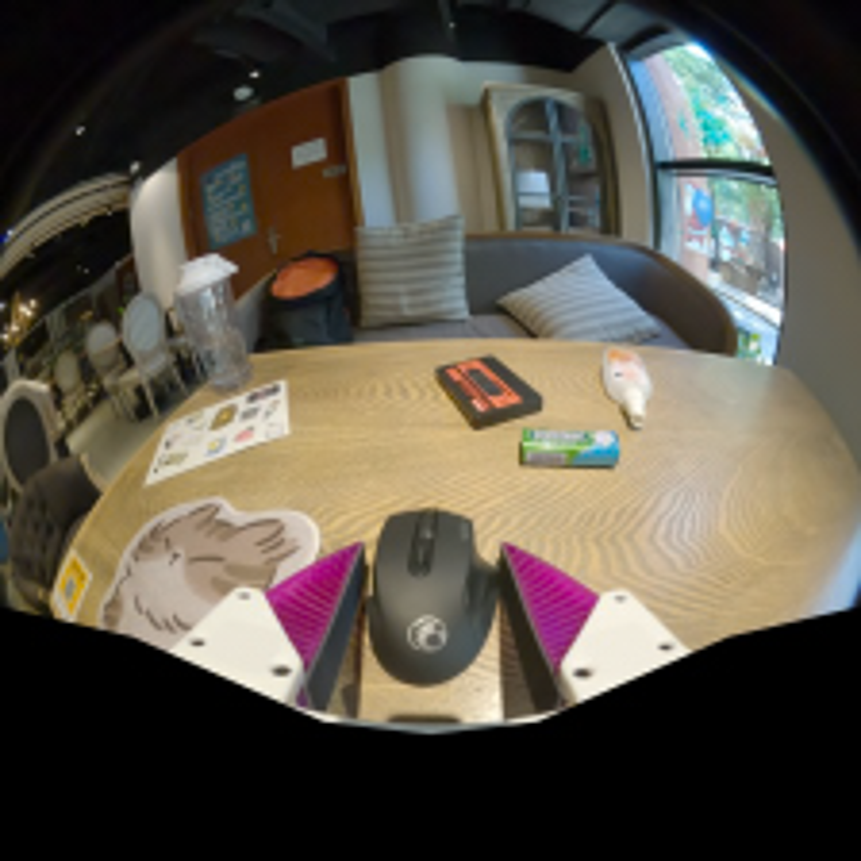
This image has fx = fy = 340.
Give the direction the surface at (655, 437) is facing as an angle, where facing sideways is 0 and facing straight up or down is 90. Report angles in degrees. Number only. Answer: 90
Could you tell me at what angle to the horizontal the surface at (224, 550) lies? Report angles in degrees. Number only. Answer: 1
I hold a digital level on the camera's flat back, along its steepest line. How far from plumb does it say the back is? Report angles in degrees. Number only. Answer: 36
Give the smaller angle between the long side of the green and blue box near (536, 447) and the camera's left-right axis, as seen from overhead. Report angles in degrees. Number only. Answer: 12
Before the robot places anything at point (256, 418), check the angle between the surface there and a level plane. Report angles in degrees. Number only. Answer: 1
